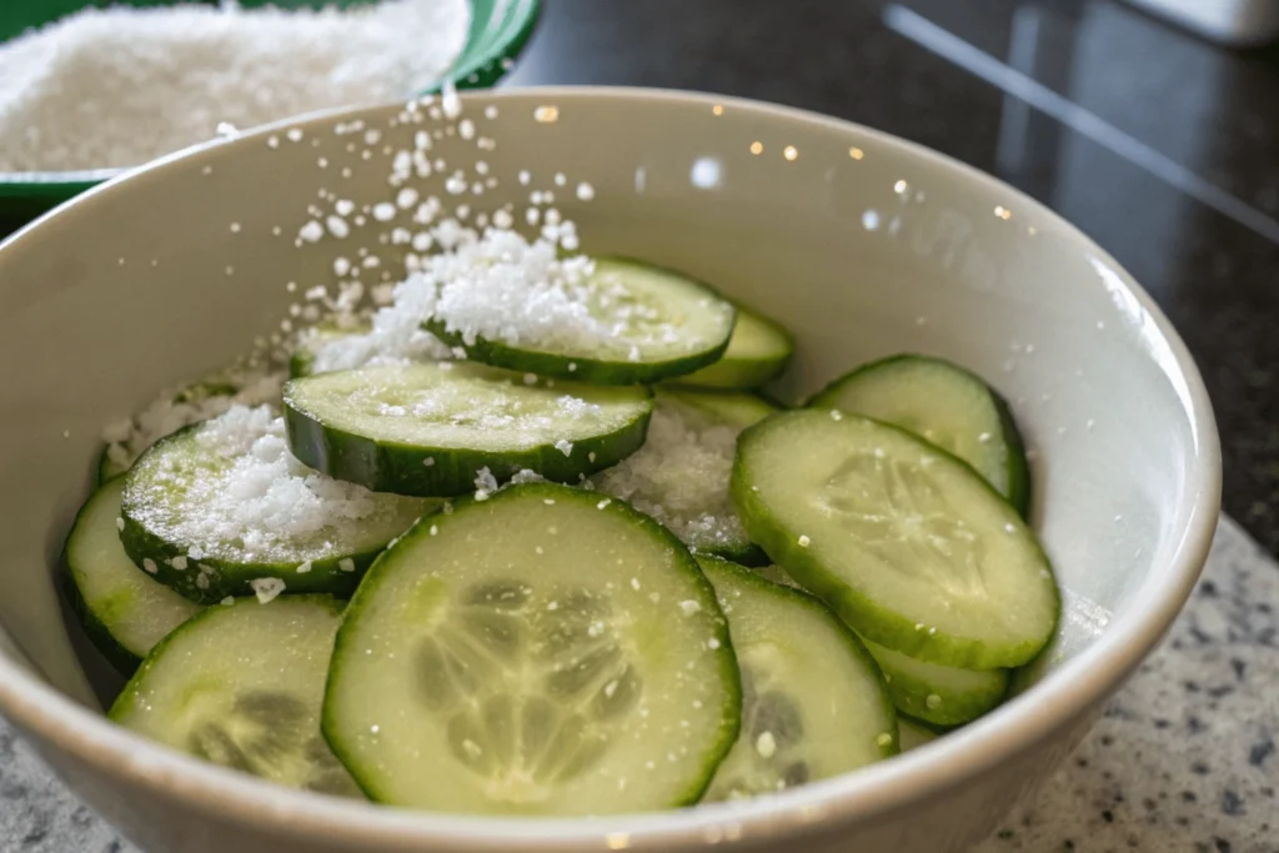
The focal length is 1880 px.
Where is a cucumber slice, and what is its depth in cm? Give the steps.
Location: (535, 663)
Edges: (331, 672), (731, 656)
Span in the image = √((731 − 331)² + (672 − 656)²) = 400 px
Actual span ≈ 4.6 cm
Depth = focal length × actual span ÷ span in the image = 1880 × 4.6 ÷ 400 = 21.6 cm
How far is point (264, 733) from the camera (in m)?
0.222
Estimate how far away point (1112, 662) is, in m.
0.201
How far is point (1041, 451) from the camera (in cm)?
27.0
